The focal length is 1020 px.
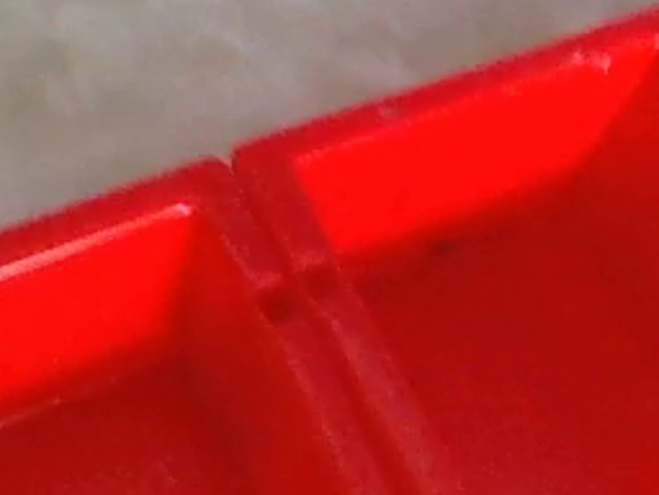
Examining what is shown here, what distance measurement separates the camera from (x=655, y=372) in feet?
0.91

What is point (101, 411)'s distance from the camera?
0.26m

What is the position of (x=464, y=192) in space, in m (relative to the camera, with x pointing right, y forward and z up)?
(0.035, 0.261, 0.014)

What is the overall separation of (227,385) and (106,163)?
87 millimetres

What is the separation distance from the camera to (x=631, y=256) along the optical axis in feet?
0.92

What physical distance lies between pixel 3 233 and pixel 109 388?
74mm

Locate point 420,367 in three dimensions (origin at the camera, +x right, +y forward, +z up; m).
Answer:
(0.024, 0.269, -0.031)

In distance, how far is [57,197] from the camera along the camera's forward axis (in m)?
0.28

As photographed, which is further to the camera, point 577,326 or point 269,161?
point 577,326

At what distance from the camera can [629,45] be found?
0.778ft

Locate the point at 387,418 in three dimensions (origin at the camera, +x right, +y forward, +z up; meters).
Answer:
(0.011, 0.185, -0.030)

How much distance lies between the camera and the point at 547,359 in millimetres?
276

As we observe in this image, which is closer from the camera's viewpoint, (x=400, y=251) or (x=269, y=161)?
(x=269, y=161)

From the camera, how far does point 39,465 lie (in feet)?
0.82

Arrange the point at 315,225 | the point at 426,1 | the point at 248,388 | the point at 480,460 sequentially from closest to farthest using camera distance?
the point at 315,225, the point at 248,388, the point at 480,460, the point at 426,1

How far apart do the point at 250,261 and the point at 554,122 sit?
96 mm

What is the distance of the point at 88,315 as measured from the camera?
22.3cm

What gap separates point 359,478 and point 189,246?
0.202ft

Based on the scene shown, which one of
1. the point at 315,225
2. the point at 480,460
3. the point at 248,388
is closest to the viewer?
the point at 315,225

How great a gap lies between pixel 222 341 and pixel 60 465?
5.7 centimetres

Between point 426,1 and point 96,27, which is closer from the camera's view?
point 96,27

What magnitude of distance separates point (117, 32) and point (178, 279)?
117 mm

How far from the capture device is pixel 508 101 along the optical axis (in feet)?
0.76
